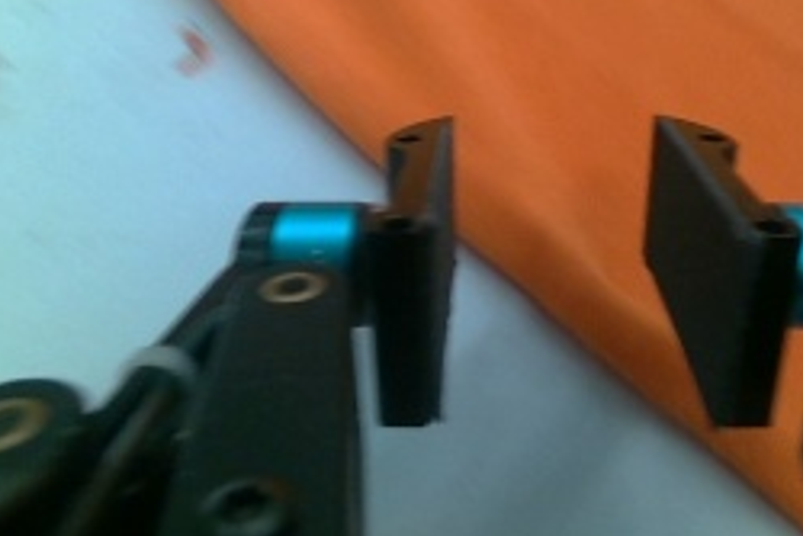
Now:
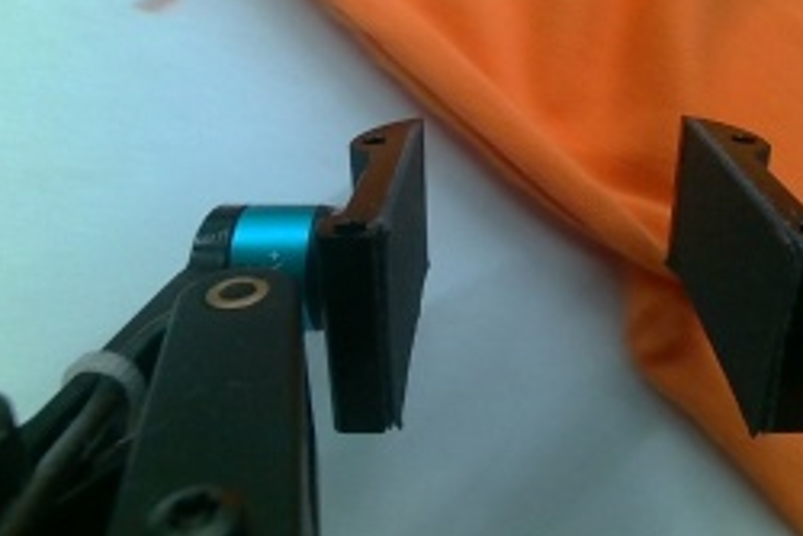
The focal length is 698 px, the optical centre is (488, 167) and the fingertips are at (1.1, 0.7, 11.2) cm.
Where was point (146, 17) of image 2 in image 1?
[185, 78]
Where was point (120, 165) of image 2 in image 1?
[166, 225]
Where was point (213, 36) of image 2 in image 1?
[247, 96]
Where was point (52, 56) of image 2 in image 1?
[95, 120]
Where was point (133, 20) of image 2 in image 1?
[172, 82]
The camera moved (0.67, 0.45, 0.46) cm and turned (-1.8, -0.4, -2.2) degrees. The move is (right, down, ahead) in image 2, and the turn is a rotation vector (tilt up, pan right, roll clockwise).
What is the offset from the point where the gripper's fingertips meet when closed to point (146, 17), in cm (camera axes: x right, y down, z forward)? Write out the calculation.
Same point in image 1: (185, 78)
Lens distortion: small
Corrected for the turn = (185, 78) rotated by (1.8, 0.4, 2.2) degrees = (193, 44)
Shift in x = 193 − 146 = 47 px
Pixels from centre = 193 − 488 = -295 px
Depth = (focal length × move right − pixels from centre × move ahead) / shift = (698 × 0.67 − (-295) × 0.46) / 47 = (467.66 − (-135.7)) / 47 = 603.36 / 47 = 12.8 cm
Right of the camera = (x − centre x) × depth / focal length = (146 − 488) × 12.8 / 698 = -6.3 cm
Down from the camera = (y − centre y) × depth / focal length = (17 − 167) × 12.8 / 698 = -2.8 cm
Offset = (right, down, depth) − fingertips = (-6.3, -2.8, 12.8) − (1.1, 0.7, 11.2) = (-7.4, -3.5, 1.6) cm
Between the fingers? no
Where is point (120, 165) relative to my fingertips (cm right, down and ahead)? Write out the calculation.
Same point in image 1: (166, 225)
Lens distortion: small
Corrected for the turn = (166, 225) rotated by (1.8, 0.4, 2.2) degrees = (171, 191)
Shift in x = 171 − 120 = 51 px
Pixels from centre = 171 − 488 = -317 px
Depth = (focal length × move right − pixels from centre × move ahead) / shift = (698 × 0.67 − (-317) × 0.46) / 51 = (467.66 − (-145.82)) / 51 = 613.48 / 51 = 12.0 cm
Right of the camera = (x − centre x) × depth / focal length = (120 − 488) × 12.0 / 698 = -6.3 cm
Down from the camera = (y − centre y) × depth / focal length = (165 − 167) × 12.0 / 698 = 0.0 cm
Offset = (right, down, depth) − fingertips = (-6.3, 0.0, 12.0) − (1.1, 0.7, 11.2) = (-7.4, -0.7, 0.8) cm
Between the fingers? no
